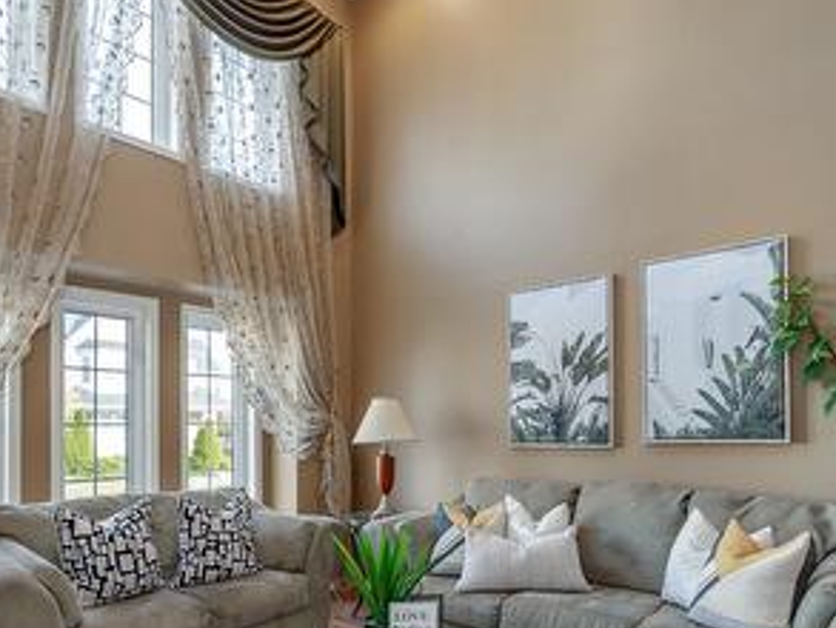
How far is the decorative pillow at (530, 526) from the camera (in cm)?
320.9
